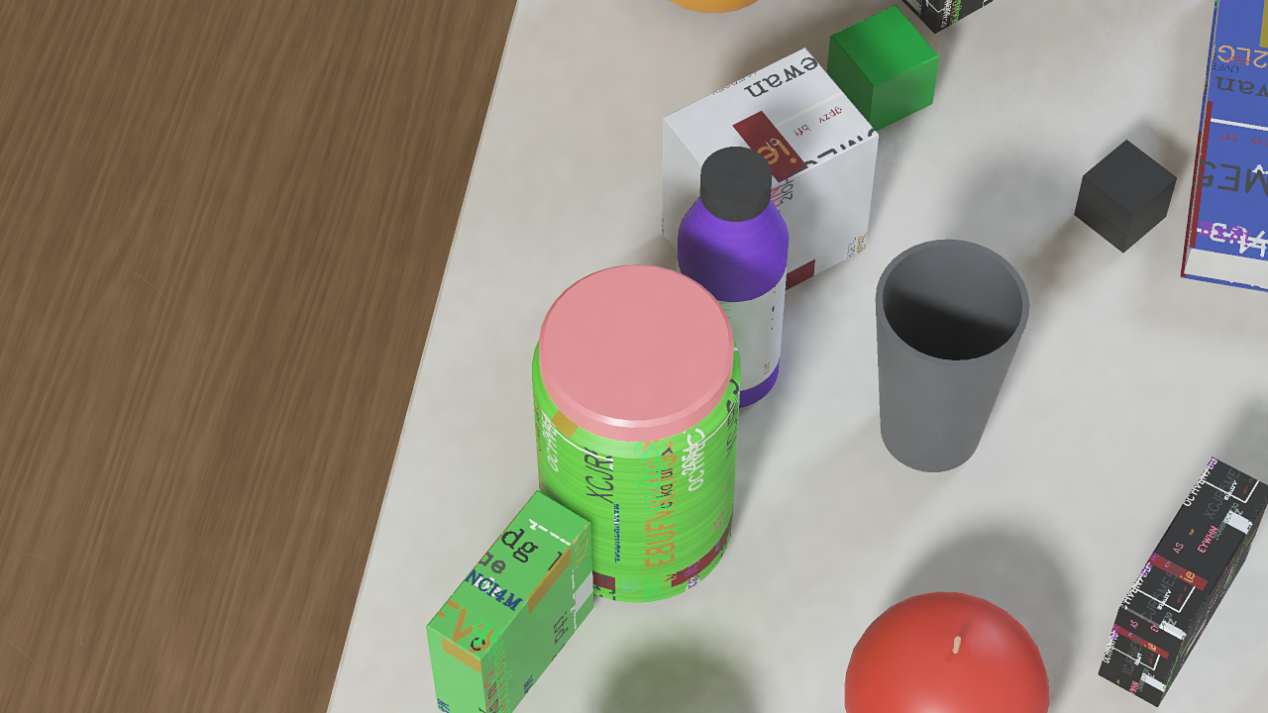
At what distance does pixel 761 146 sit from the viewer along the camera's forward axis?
1198 millimetres

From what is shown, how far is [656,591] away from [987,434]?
6.94 inches

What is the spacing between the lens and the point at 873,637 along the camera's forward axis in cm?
109.4

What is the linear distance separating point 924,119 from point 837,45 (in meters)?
0.060

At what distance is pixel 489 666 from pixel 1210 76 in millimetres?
495

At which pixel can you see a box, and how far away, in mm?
[798, 152], 1196 mm

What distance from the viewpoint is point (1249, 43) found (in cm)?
131.4

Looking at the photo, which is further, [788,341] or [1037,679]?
[788,341]

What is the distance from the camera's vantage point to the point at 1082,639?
1164mm

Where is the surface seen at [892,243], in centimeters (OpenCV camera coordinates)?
(12.4, -5.4, 128.0)

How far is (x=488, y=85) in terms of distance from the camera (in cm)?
227.3

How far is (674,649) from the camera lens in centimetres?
116.2

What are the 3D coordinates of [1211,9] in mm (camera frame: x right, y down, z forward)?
(293, -177, 1359)

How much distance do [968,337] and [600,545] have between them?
19.7 centimetres

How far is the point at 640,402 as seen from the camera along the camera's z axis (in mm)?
1056

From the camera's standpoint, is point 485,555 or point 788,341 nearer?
point 485,555

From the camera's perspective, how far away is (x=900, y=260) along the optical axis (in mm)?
1147

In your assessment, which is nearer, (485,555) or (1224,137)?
(485,555)
